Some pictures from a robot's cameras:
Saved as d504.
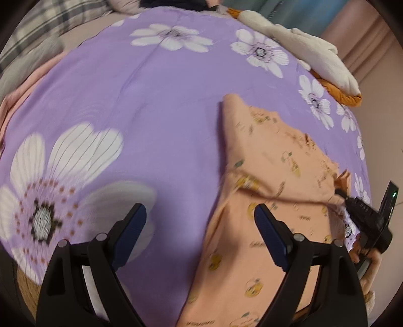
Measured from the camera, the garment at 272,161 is 8 in away.
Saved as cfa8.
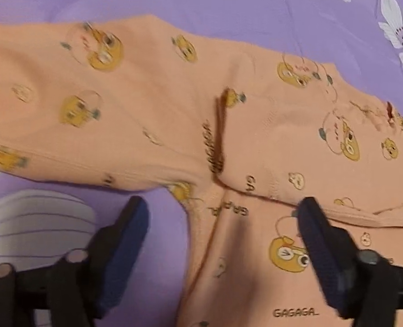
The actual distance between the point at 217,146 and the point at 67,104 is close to 4 in.
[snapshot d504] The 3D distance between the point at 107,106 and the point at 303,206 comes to 13 in.
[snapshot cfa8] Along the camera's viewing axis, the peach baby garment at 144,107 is 7 in out.
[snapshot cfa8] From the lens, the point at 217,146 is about 7 in away.
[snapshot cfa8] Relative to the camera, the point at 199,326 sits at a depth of 5 in.
